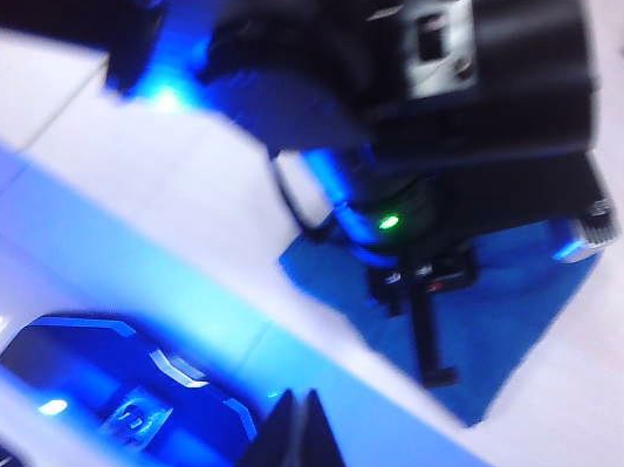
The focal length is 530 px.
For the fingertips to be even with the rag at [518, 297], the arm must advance 7.8 inches.
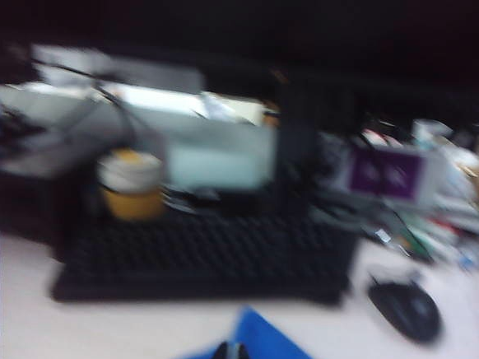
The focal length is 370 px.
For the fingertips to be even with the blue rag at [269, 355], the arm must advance 7.3 inches.
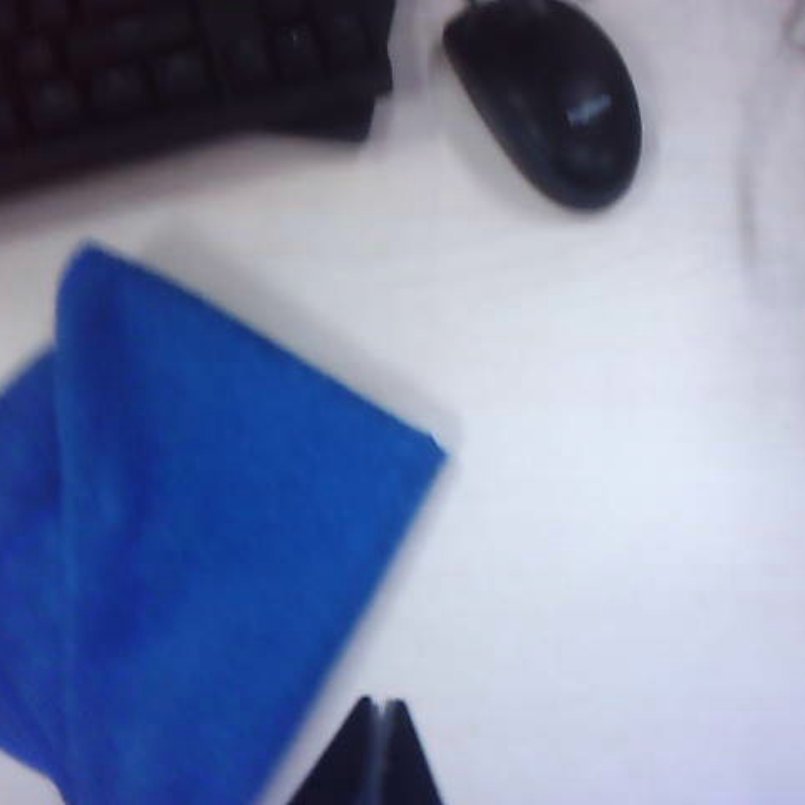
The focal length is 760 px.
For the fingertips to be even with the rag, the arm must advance 5.9 inches.
